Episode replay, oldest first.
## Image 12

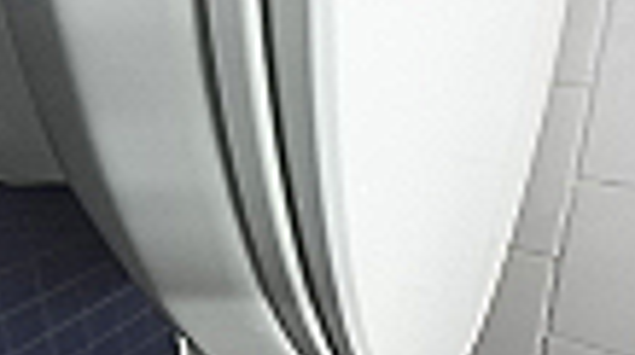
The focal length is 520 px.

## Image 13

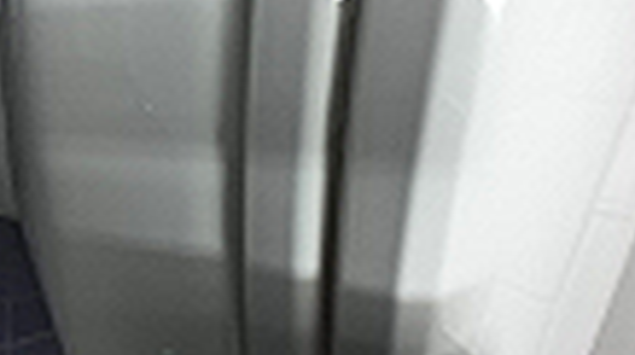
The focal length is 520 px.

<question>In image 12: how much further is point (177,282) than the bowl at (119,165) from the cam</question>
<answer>Point (177,282) is 2.8 cm farther back.</answer>
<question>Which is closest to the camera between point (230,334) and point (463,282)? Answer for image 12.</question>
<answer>Point (230,334), I think.</answer>
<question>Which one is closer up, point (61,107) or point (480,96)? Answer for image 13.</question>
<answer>Point (480,96), by the look of it.</answer>
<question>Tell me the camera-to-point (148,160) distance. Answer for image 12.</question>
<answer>Roughly 17.7 cm from the viewpoint.</answer>
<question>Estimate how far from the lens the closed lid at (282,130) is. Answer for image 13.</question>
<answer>8.9 cm or so.</answer>
